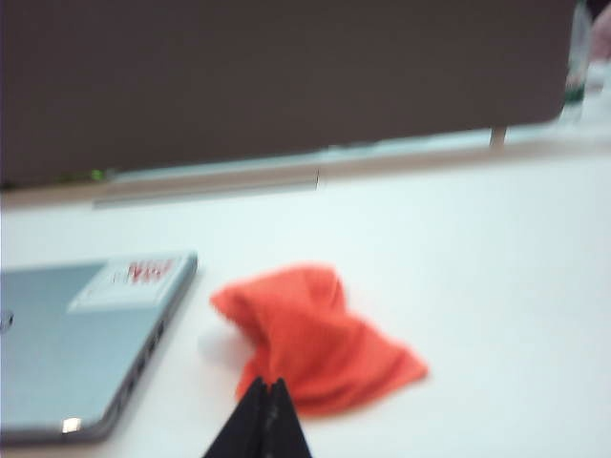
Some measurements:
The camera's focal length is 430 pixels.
From this vantage point, how far off is the rag at (315, 344) in cm?
=> ~29.1 cm
Let me know how far beyond the surface at (71, 444) the closed laptop at (87, 344) sits along the viewing direction. In cm, please.
=> ~6.8 cm
Estimate the camera's range to the white worktop at (496, 277). In cm, please.
=> ~39.9 cm
Need the farther of the surface at (301, 388) and the surface at (541, 122) from the camera.
=> the surface at (541, 122)
